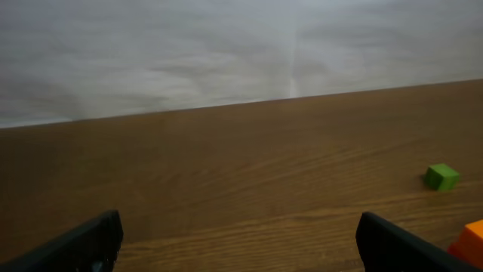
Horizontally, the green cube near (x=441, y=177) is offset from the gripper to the right.
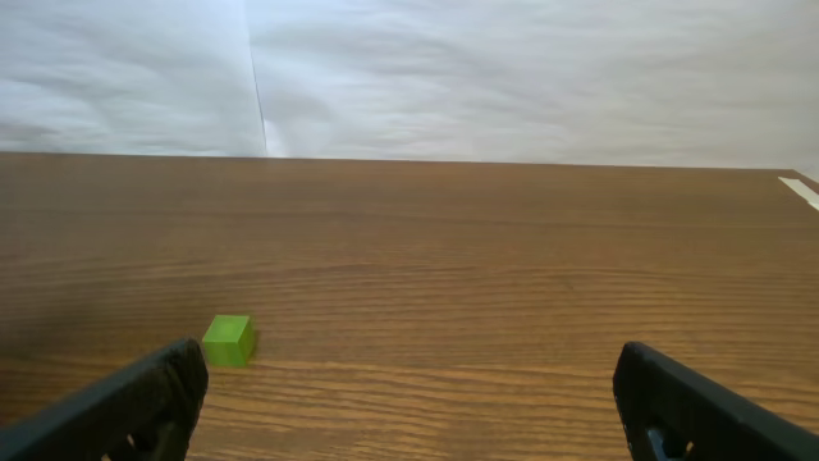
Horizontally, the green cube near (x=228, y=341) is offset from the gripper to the left.
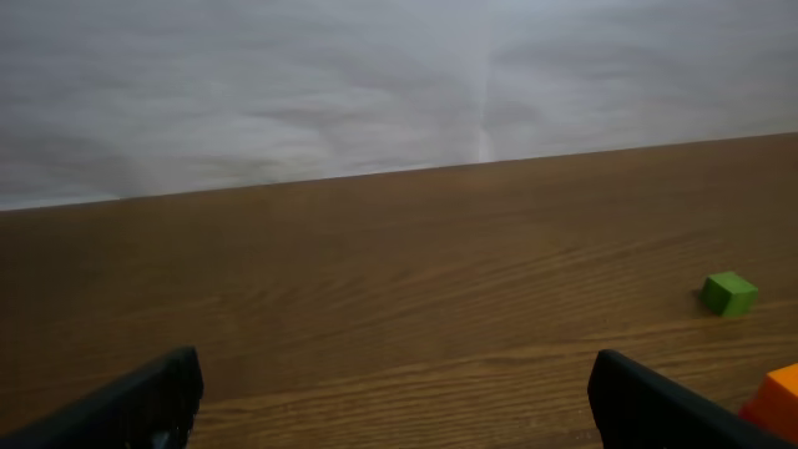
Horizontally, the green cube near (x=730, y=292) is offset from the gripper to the right.
